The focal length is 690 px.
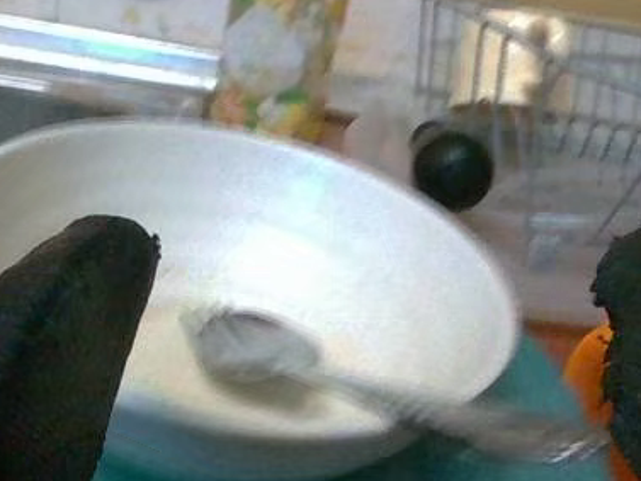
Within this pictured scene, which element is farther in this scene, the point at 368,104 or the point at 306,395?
the point at 368,104

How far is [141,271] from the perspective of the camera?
98mm

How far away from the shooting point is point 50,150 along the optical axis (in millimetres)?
228

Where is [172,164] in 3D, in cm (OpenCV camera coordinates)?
(-5.7, -2.9, 26.2)

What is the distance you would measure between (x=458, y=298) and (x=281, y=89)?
280mm

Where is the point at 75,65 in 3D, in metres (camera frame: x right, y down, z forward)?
(-0.198, -0.141, 0.542)

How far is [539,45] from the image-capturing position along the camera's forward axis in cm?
47.8

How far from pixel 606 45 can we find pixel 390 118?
236 mm

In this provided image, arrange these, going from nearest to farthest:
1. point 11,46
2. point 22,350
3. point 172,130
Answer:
1. point 22,350
2. point 172,130
3. point 11,46

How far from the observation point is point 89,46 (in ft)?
1.822

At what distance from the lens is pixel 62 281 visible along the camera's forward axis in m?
0.077

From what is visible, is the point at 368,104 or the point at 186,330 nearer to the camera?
the point at 186,330

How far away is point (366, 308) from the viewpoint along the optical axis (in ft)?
0.822

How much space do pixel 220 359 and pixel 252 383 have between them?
0.045 feet

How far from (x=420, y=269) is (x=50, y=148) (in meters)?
0.134

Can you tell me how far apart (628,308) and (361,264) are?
0.568ft

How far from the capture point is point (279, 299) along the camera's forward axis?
265mm

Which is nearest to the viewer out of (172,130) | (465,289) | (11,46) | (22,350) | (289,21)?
(22,350)

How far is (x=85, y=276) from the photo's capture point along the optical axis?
0.081 m

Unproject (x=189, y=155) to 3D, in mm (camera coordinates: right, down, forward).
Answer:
(-51, -33, 265)

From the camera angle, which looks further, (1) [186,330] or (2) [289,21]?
(2) [289,21]

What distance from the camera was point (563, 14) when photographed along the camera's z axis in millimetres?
600

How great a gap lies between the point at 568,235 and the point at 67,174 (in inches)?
10.64
